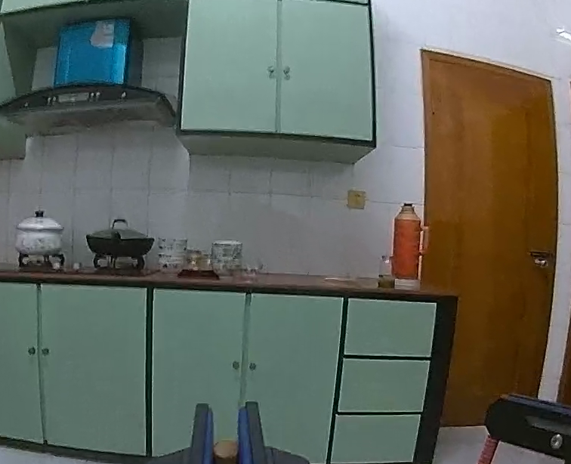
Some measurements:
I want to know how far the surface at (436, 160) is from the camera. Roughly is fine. 231 centimeters
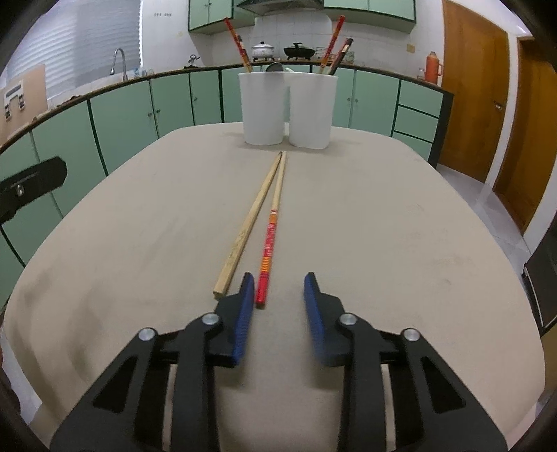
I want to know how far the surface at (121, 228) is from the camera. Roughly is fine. 17 centimeters
